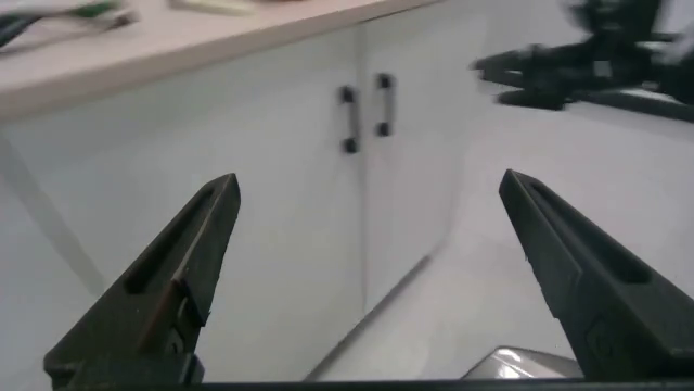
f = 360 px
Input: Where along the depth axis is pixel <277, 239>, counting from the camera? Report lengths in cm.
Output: 50.8 cm
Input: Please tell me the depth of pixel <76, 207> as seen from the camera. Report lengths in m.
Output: 0.297 m
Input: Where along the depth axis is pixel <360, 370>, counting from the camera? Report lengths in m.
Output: 0.867 m
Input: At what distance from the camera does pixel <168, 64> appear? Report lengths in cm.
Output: 30.0 cm
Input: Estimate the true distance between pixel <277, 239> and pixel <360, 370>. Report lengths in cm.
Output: 53.1 cm
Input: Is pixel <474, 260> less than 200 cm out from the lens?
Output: Yes
